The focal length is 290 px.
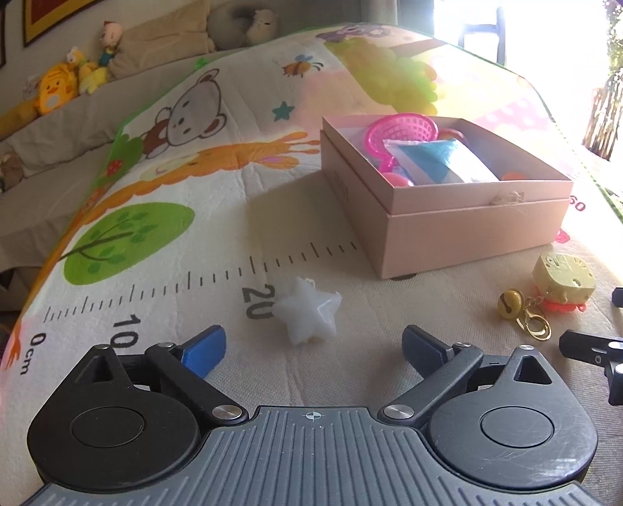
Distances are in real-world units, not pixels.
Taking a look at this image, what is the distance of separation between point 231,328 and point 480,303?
16.6 centimetres

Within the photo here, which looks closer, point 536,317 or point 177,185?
point 536,317

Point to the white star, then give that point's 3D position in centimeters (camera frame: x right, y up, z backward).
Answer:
(310, 317), at (-0.1, -3.3, -15.7)

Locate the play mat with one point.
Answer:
(195, 187)

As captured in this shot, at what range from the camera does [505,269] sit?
0.647 ft

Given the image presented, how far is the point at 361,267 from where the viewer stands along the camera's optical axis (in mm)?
210

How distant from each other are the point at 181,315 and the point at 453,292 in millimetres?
187

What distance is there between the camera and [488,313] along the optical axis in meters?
0.17

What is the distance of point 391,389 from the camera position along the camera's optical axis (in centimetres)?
13.7

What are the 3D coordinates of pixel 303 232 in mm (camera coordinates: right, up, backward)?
(-8, 22, -248)

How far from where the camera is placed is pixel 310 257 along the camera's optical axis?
22.2 centimetres

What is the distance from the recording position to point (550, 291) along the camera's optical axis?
0.15m

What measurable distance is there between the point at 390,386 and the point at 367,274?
8.5 centimetres

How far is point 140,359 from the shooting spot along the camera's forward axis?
0.08 m

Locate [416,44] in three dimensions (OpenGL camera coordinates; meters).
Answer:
(0.217, 0.442, -0.457)

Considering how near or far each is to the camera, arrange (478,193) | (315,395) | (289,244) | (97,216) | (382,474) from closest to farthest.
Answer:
(382,474), (315,395), (478,193), (289,244), (97,216)

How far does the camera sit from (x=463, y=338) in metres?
0.16

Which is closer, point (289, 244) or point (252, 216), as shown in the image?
point (289, 244)

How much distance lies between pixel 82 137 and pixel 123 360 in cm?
142.0
